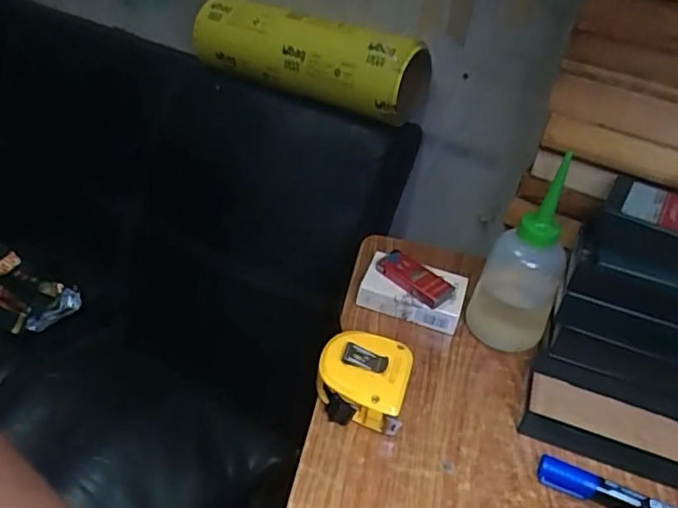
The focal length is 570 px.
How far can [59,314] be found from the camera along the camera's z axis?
93.0cm

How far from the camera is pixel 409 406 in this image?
0.43 metres

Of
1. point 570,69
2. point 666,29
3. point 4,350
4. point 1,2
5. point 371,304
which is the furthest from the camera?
point 1,2

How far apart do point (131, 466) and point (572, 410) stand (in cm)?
59.9

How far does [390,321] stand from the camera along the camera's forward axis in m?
0.51

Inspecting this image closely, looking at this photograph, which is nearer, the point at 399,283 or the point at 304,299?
the point at 399,283

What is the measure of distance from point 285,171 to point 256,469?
419 mm

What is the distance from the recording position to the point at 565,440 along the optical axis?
411 mm

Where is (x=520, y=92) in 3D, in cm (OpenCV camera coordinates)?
(21.5, -19.3, 68.6)

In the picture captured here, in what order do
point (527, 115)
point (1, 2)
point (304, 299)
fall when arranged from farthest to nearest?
point (1, 2) → point (304, 299) → point (527, 115)

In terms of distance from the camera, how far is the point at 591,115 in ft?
1.43

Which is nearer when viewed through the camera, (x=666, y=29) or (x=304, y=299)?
(x=666, y=29)

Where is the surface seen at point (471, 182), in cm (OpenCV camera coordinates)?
(17.8, -9.6, 77.6)

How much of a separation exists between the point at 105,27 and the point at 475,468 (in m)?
0.98

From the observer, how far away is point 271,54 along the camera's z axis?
753 mm

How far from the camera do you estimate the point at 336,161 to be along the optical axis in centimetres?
76.9

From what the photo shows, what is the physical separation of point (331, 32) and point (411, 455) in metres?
0.51

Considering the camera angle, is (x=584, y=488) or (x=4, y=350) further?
(x=4, y=350)

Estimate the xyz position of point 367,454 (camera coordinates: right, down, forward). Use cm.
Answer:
(2.0, 13.9, 39.4)

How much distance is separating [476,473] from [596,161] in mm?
256

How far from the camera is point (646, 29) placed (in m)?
0.39

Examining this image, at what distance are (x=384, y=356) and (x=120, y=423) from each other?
0.55 metres

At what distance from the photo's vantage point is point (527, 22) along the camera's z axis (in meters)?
0.60
